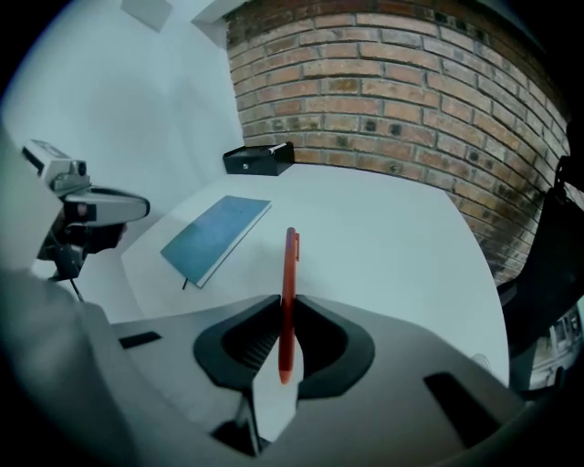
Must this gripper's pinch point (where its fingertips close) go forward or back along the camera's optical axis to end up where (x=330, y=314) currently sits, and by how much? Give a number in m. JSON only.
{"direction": "back", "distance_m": 0.032}

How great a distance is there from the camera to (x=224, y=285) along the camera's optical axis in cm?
17.3

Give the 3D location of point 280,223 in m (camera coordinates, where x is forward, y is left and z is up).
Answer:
(0.255, 0.020, 0.010)

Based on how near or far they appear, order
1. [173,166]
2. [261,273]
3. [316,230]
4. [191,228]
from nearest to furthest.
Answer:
[261,273]
[316,230]
[191,228]
[173,166]

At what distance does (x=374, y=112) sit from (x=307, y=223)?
0.400 metres

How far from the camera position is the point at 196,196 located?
0.401m

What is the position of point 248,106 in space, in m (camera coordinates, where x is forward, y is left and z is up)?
(0.427, 0.169, 0.490)

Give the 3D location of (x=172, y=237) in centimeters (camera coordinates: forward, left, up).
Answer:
(25.8, 27.0, -1.9)

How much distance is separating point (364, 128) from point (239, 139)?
49.3 centimetres

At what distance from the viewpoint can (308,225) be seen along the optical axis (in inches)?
9.62

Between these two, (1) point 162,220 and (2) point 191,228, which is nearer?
(2) point 191,228

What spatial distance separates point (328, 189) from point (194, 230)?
0.327 meters

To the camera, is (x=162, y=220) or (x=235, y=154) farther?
(x=235, y=154)

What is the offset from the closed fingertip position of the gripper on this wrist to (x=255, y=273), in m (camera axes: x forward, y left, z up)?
(0.078, 0.042, -0.008)

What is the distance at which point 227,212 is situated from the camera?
285 mm

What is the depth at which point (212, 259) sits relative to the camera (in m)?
0.198

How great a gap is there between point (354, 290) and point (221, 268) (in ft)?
0.622

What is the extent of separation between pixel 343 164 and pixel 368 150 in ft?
0.314

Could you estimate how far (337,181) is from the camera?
1.199ft

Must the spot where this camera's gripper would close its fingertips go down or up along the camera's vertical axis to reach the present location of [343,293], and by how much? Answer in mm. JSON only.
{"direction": "down", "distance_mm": 24}

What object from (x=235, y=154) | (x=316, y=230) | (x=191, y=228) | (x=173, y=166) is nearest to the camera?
(x=316, y=230)

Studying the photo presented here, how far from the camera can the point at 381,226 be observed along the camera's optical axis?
0.224 meters

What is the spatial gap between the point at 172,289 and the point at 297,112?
0.580 metres

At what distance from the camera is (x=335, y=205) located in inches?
11.13

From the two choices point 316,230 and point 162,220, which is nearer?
point 316,230

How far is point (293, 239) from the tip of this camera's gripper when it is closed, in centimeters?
6.3

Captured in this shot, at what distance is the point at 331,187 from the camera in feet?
1.131
